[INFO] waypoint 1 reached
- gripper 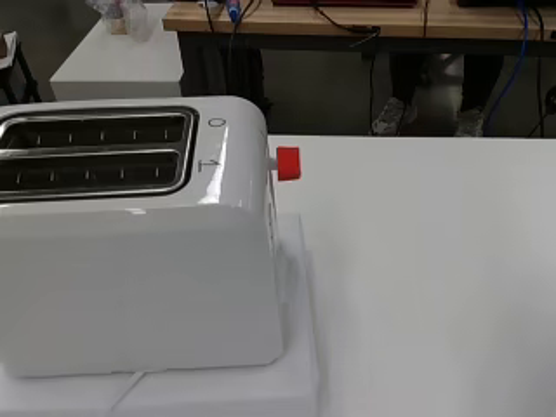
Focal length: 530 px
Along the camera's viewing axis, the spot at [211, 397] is 42 cm out.
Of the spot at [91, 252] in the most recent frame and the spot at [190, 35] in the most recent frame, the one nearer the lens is the spot at [91, 252] in the most recent frame.
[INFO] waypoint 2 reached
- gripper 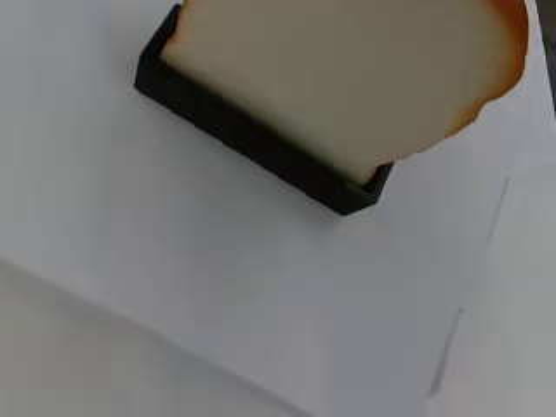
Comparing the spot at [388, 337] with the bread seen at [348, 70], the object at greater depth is the spot at [388, 337].
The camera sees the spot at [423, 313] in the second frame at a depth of 26 cm.
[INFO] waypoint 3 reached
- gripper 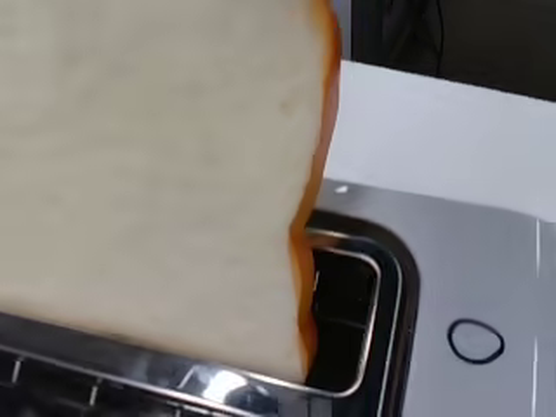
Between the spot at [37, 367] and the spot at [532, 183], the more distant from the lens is the spot at [532, 183].
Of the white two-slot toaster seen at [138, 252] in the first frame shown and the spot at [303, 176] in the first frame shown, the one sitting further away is the spot at [303, 176] in the first frame shown.
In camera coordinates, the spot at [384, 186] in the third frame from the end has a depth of 67 cm.
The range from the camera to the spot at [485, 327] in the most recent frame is 13 cm.
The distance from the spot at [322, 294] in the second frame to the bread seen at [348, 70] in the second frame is 10 cm.
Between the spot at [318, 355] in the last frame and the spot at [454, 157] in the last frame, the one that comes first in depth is the spot at [318, 355] in the last frame.
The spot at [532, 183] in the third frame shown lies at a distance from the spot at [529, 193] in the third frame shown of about 1 cm.
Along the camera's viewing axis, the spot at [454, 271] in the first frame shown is 56 cm out.
